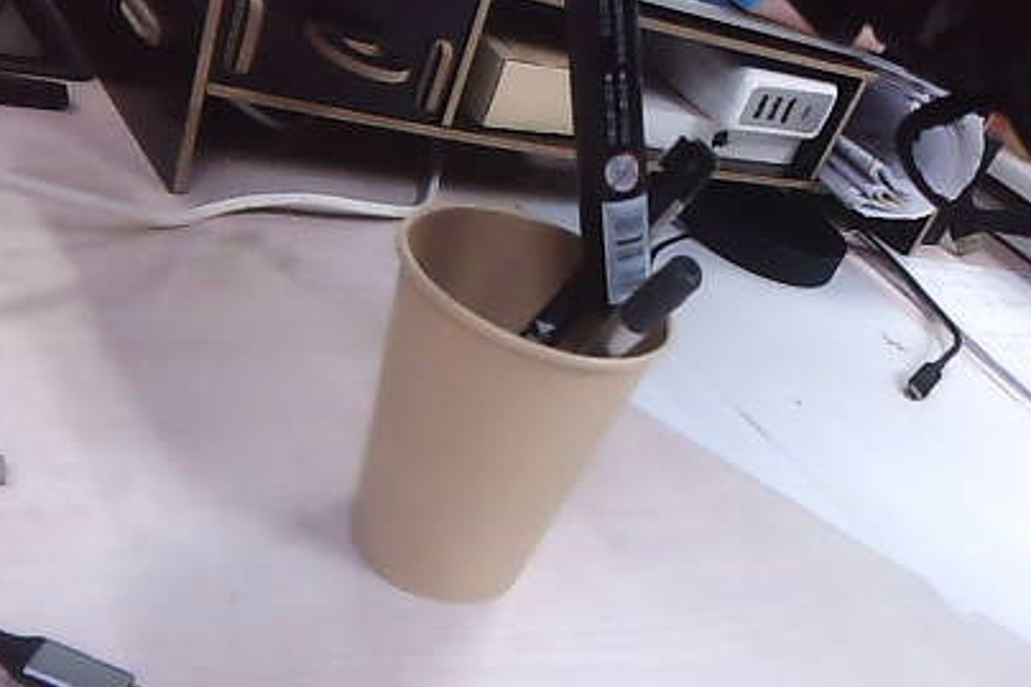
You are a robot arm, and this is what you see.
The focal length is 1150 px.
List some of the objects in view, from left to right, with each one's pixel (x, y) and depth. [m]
brown paper cup: [481, 435]; 0.289 m
black marker pen: [659, 297]; 0.275 m
black marker pen: [687, 167]; 0.290 m
white power strip: [736, 95]; 0.580 m
black round object: [787, 238]; 0.628 m

